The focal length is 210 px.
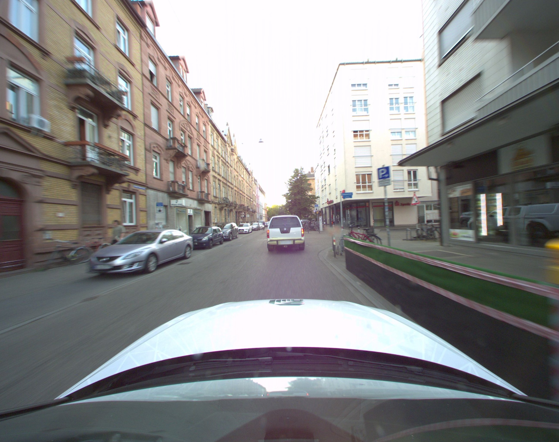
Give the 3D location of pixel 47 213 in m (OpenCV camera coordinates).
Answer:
(-9.41, -0.23, 8.34)

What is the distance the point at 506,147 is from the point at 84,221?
17025 mm

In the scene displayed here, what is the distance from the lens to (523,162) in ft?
19.7

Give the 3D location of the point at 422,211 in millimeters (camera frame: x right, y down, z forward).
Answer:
(17572, -1080, 26439)

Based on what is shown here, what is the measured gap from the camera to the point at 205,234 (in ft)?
44.6

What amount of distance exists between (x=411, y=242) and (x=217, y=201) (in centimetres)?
2546

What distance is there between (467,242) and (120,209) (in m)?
17.0

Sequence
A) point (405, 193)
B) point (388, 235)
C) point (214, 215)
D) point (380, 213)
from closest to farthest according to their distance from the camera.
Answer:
1. point (388, 235)
2. point (405, 193)
3. point (380, 213)
4. point (214, 215)

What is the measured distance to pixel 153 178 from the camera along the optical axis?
15356 mm

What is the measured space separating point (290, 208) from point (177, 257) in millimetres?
37664

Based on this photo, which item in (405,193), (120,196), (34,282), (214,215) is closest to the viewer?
(34,282)

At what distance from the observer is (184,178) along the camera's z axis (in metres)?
20.6

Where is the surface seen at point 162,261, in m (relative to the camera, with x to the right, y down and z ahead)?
(-4.55, 1.55, 7.84)

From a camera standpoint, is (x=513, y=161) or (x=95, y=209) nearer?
(x=513, y=161)

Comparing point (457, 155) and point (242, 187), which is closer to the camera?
point (457, 155)

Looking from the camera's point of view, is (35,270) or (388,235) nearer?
(35,270)

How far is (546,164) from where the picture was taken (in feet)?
18.0

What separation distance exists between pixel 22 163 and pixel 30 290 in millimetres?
5099

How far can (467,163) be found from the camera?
25.9 feet

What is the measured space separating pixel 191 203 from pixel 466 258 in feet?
70.3

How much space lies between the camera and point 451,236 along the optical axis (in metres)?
8.74

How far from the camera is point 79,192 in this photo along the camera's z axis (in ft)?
31.5

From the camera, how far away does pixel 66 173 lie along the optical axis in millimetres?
9198
